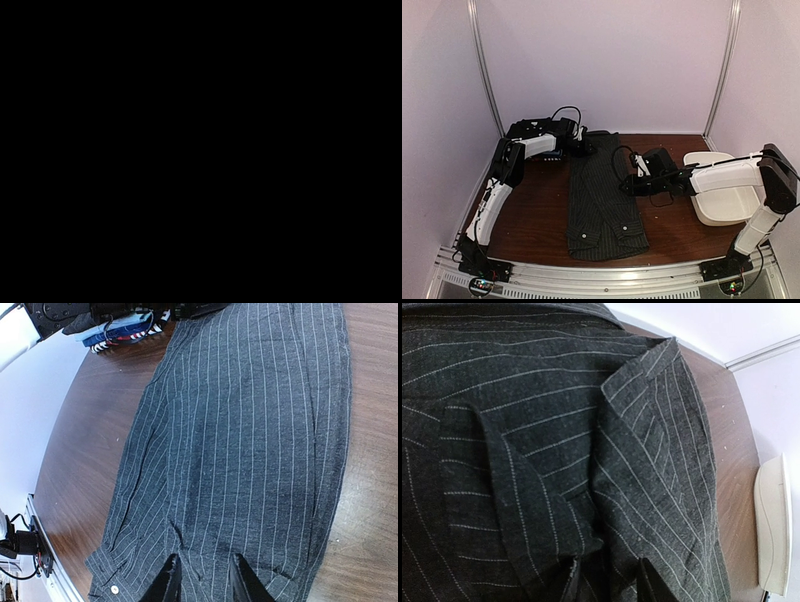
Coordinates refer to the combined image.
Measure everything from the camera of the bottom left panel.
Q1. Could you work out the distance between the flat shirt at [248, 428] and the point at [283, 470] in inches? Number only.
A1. 1.9

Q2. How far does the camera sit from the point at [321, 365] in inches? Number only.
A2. 6.3

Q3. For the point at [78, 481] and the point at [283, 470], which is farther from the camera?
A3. point at [78, 481]

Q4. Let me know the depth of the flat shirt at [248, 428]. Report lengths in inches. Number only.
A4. 7.2

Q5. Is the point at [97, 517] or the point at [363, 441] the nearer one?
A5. point at [363, 441]

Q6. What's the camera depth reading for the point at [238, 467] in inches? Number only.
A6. 7.2

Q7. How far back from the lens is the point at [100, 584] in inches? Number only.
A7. 9.1

